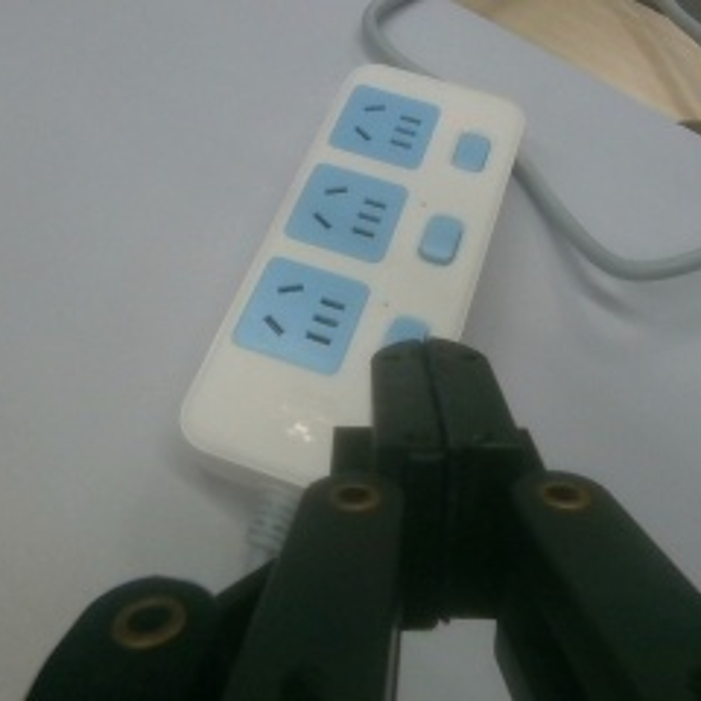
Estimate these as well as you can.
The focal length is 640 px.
How far is the small blue button at x=442, y=232 from where the picture was taken?
213 mm.
What's the power strip's width?
71 mm.
Find the distance between the power strip and the camera.
208 mm.
